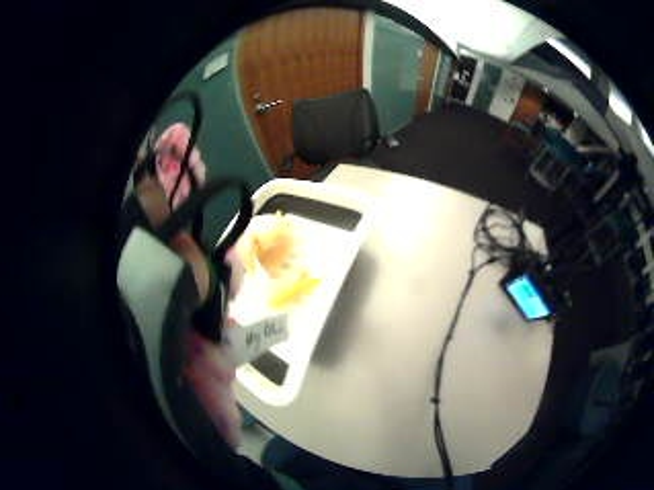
The spot at [423, 310] appears at a camera distance of 277mm.
The segment joining the spot at [320, 341] and the spot at [462, 386] has a length of 301mm.
The scene depth at the spot at [437, 259] is 321mm.
